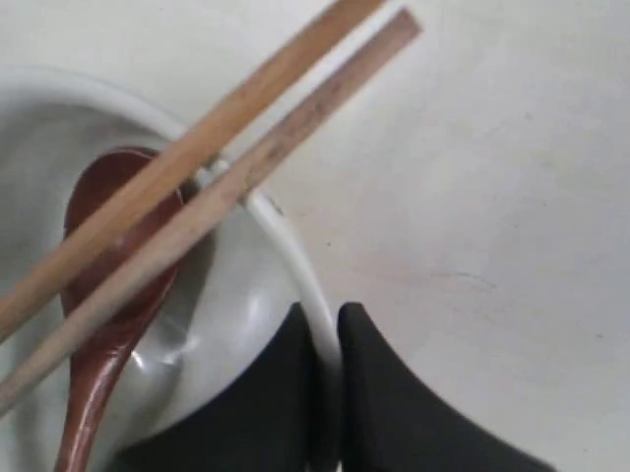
Q: How far off is the spot at pixel (43,415) from whoever took this picture? Measure in inches.
A: Approx. 5.7 inches
Q: How far off is the spot at pixel (382,156) from whoever took this picture? Measure in inches.
A: Approx. 5.4 inches
Q: How far off is the spot at pixel (325,245) from whoever took this picture? Measure in inches.
A: Approx. 5.8 inches
Q: How far off is the spot at pixel (341,283) from whoever took this picture? Measure in inches.
A: Approx. 5.9 inches
Q: How far off is the spot at pixel (29,174) from whoever took this picture? Measure in inches.
A: Approx. 5.3 inches
Q: How far off is the spot at pixel (598,323) from whoever took this picture? Measure in inches.
A: Approx. 5.3 inches
Q: the depth at the spot at pixel (446,350)? Measure in inches.
A: Approx. 5.8 inches
